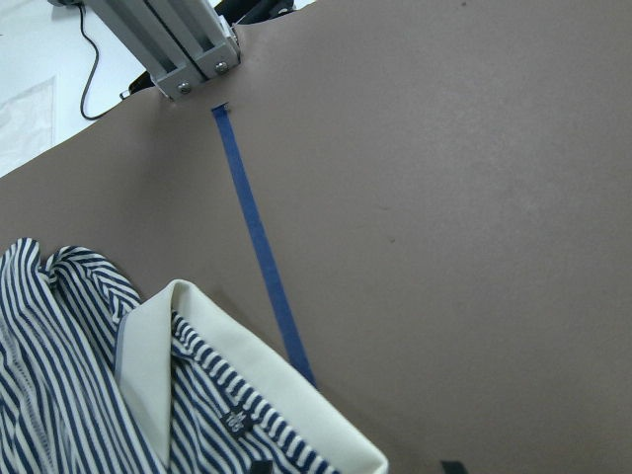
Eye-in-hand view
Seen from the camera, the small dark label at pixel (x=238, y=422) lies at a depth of 237 millimeters.
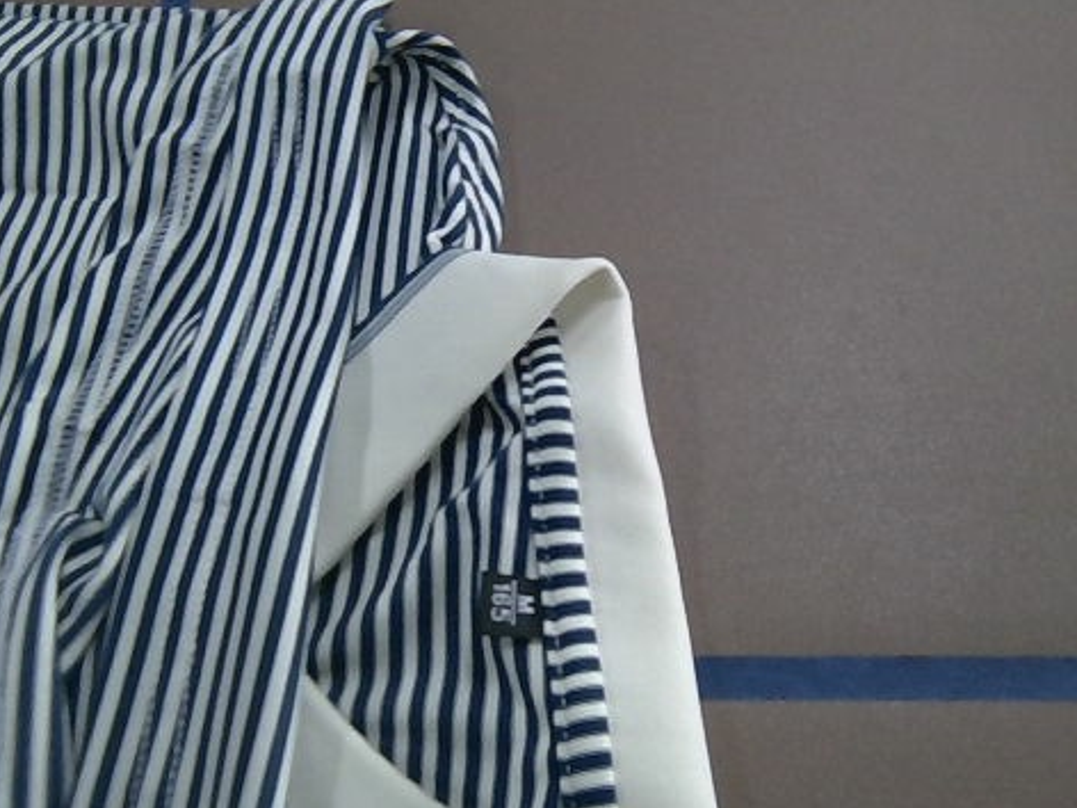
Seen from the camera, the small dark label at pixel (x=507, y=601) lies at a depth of 222 millimeters.
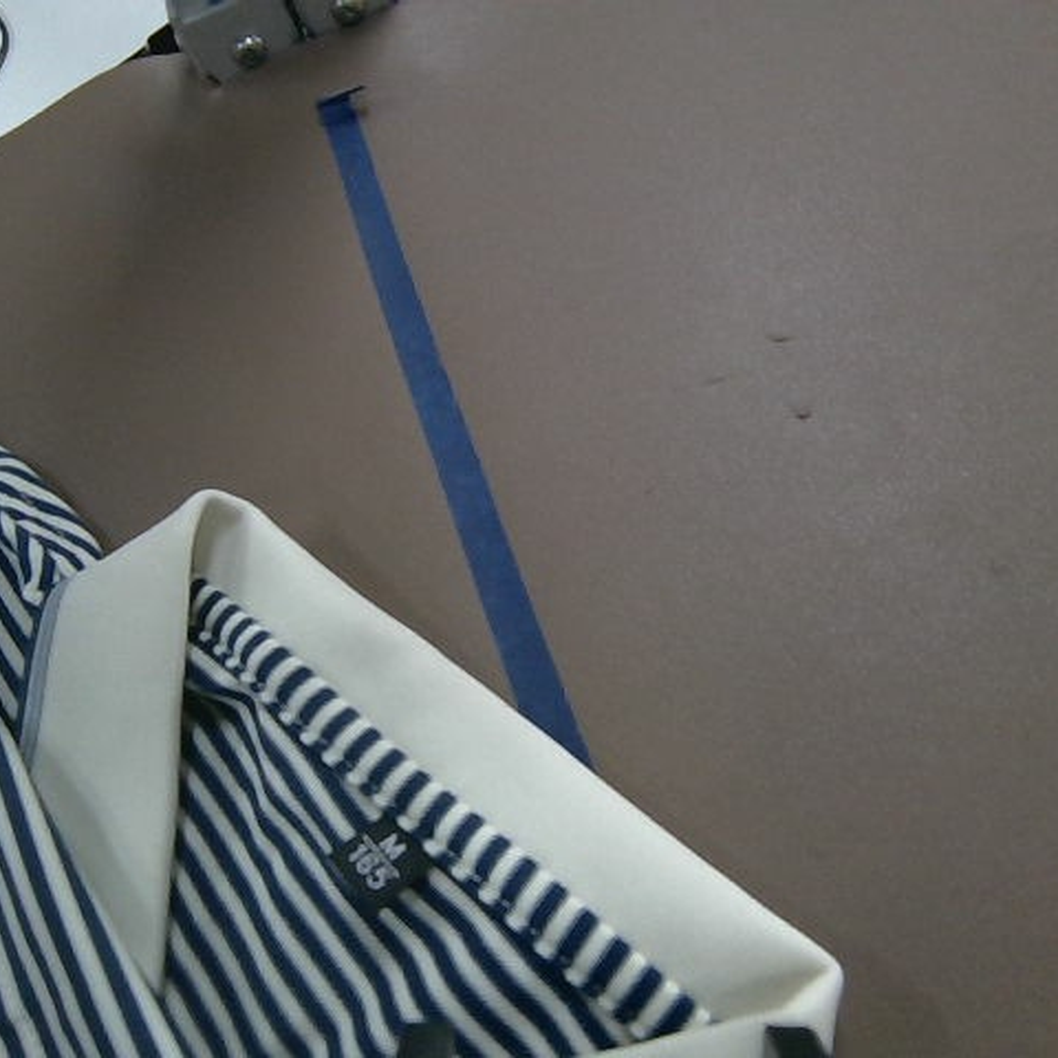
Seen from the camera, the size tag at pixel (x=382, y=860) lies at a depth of 183 millimeters.
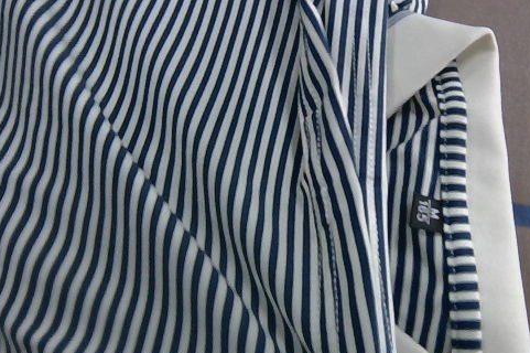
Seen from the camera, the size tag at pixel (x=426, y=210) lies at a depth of 202 millimeters.
